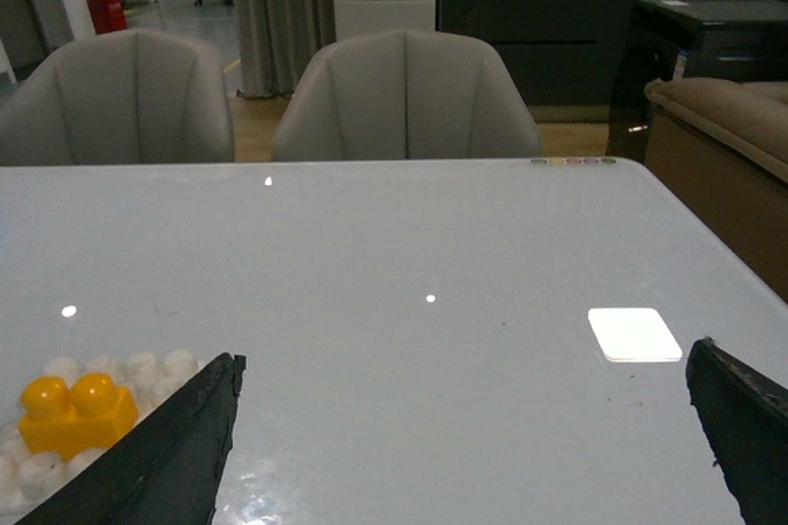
For my lab report, what is the width of the yellow block? Reply in plain English.
Answer: Just about 1.9 inches.
